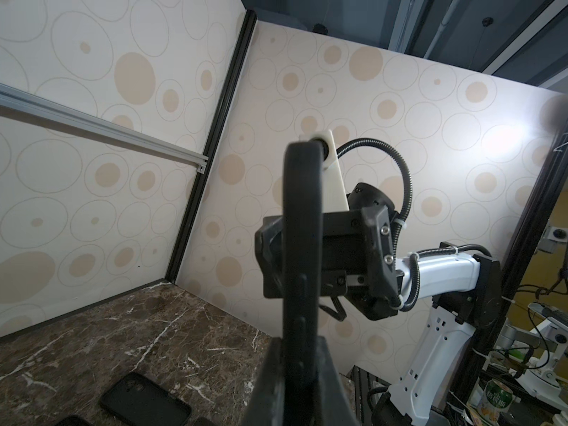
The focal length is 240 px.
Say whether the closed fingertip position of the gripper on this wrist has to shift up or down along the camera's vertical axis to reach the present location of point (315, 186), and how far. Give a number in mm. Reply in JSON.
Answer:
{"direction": "up", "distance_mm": 57}

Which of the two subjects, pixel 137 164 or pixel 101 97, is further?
pixel 137 164

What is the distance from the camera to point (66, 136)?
496 mm

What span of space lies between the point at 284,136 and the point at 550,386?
57.97 inches

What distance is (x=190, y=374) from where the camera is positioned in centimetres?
54.3

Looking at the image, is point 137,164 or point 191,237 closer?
point 137,164

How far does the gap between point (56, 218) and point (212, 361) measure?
1.502 feet

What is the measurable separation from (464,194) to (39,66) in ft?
3.304

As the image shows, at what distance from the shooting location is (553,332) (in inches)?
25.48

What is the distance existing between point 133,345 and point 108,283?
229mm

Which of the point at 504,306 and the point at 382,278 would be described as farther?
the point at 504,306

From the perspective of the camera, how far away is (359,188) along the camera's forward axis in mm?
297

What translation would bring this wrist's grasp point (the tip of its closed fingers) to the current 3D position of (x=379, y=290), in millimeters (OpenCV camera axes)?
(68, 4, 82)

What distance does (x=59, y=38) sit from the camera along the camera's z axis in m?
0.434

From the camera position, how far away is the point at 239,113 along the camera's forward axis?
87.8cm

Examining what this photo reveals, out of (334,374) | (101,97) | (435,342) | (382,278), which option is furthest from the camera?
(101,97)

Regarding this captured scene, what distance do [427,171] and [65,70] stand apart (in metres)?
0.890

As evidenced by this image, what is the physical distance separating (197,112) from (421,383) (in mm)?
874

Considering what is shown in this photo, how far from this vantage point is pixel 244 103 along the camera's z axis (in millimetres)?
873

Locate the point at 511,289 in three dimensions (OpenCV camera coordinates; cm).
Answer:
(63.8, 20.0, 63.4)

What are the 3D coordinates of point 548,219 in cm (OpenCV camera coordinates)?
(71.7, 1.7, 60.9)

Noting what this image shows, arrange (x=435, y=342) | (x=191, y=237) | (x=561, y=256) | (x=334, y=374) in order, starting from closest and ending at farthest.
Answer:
(x=334, y=374) < (x=435, y=342) < (x=561, y=256) < (x=191, y=237)

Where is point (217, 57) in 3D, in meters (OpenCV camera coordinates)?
(-0.215, -0.472, 0.787)

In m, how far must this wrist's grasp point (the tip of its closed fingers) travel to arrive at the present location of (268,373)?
0.024

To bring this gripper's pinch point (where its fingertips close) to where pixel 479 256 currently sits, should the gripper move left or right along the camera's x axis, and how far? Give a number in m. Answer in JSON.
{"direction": "right", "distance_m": 0.323}

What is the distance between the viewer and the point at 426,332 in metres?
0.436

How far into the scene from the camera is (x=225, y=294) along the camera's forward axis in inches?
35.21
